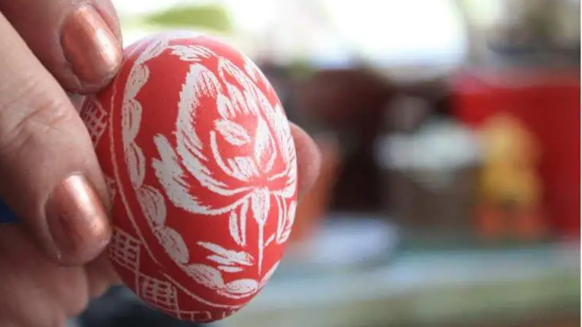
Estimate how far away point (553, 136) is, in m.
0.786
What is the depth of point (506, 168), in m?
0.756
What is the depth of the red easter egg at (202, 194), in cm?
20.8
